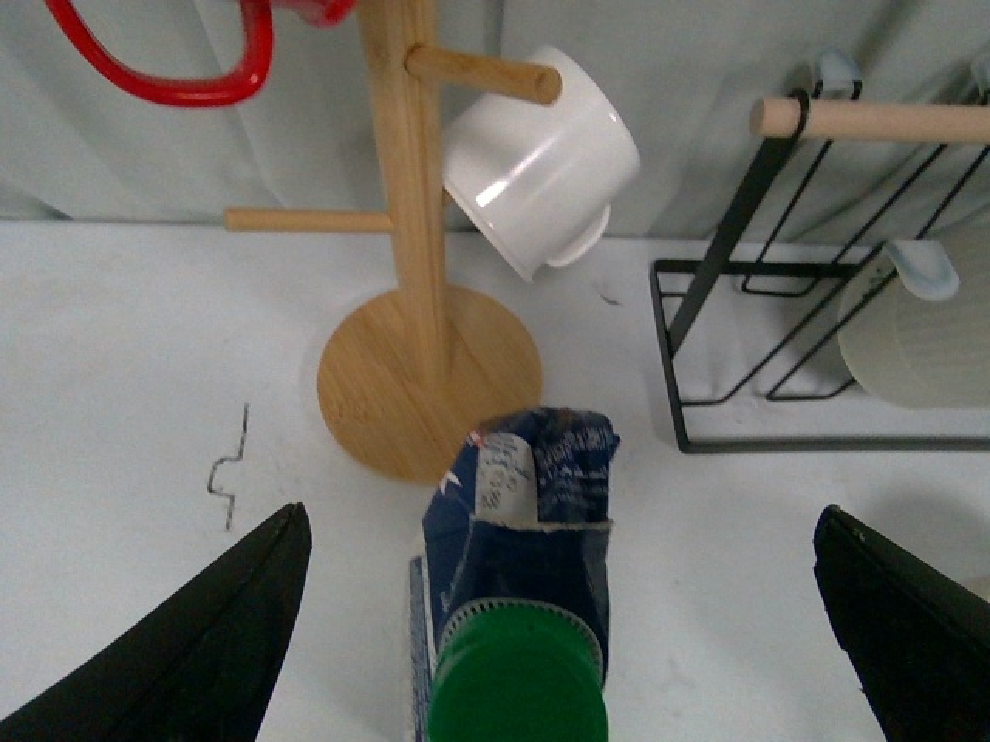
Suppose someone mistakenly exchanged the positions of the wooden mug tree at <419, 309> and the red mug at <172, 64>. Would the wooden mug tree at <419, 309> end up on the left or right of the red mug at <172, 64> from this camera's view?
left
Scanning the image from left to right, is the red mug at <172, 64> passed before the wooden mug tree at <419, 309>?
yes
